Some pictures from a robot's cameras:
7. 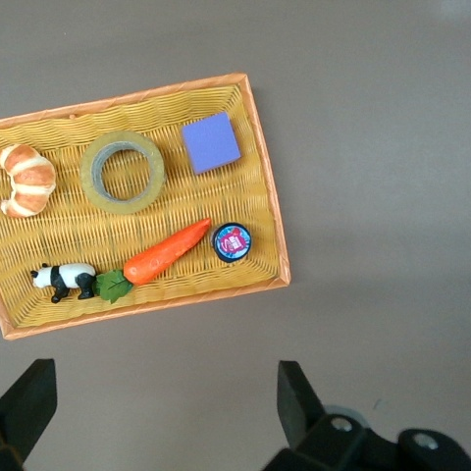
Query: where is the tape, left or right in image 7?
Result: Left
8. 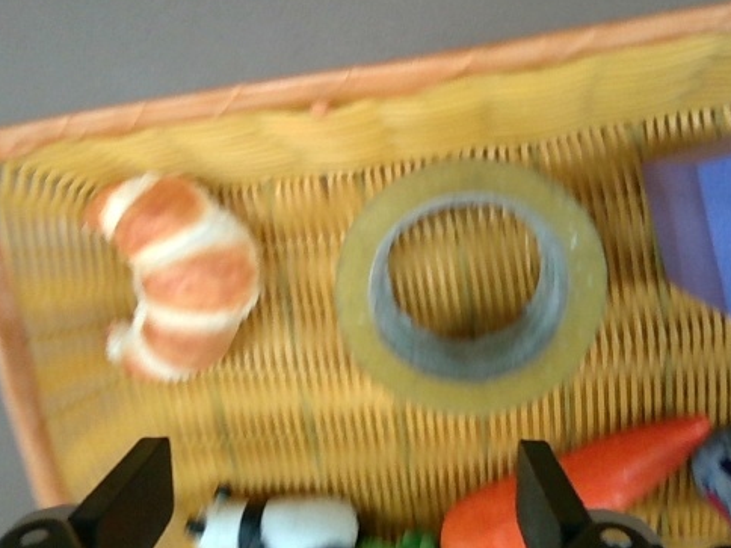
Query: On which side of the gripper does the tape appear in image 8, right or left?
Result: Right
